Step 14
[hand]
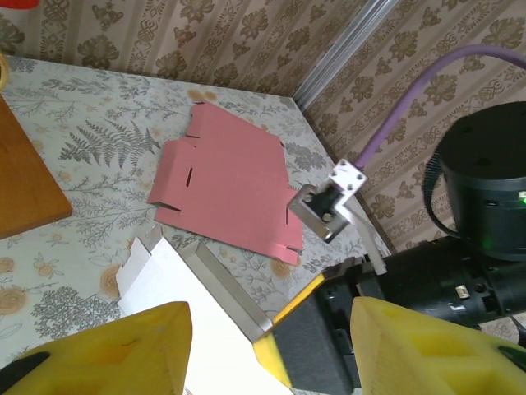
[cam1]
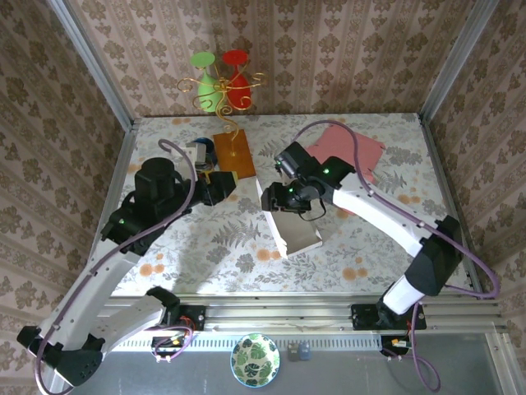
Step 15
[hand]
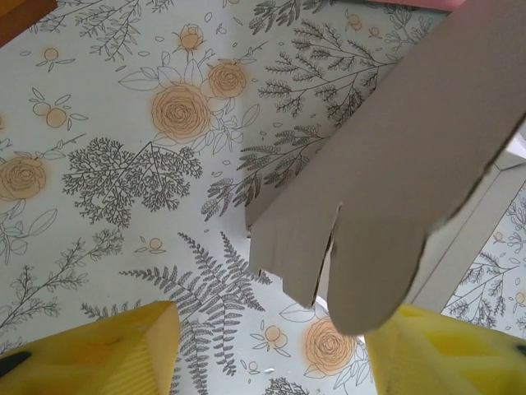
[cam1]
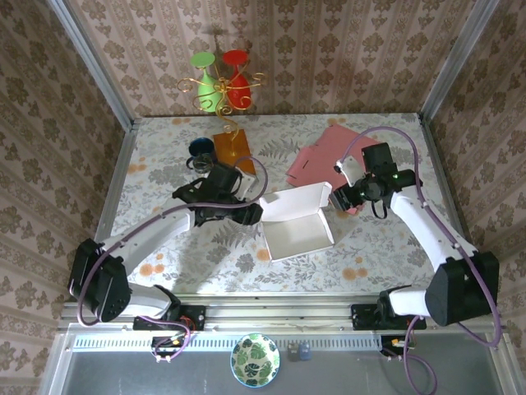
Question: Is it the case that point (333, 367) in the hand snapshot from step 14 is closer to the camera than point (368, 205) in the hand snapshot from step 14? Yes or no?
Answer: Yes

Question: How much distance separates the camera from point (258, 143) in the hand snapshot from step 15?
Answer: 23.2 cm

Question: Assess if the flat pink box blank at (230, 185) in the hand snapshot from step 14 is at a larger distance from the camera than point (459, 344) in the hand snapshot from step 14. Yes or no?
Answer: Yes

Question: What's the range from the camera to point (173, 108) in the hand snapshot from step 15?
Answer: 22.1 cm

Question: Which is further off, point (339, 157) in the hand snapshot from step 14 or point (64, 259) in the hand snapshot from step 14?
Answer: Point (339, 157) in the hand snapshot from step 14

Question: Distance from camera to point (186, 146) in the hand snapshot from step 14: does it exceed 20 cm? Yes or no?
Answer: Yes

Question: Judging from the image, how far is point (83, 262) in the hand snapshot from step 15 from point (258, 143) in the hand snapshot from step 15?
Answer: 13.8 cm

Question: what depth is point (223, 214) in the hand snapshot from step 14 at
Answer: 52.3 cm

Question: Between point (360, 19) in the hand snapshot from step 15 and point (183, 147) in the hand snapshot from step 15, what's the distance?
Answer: 18.0 cm

